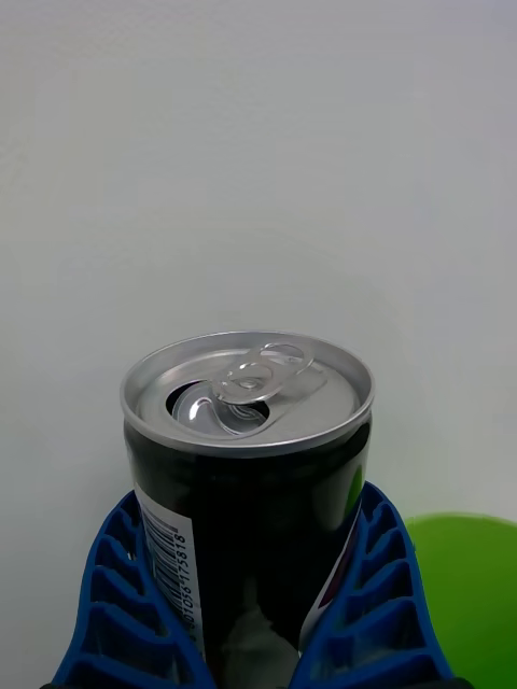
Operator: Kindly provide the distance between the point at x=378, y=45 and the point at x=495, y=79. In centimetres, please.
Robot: 10.3 centimetres.
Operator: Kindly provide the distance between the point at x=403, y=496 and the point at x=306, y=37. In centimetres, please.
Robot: 32.9 centimetres.
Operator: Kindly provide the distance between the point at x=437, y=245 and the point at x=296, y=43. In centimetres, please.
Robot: 15.8 centimetres.
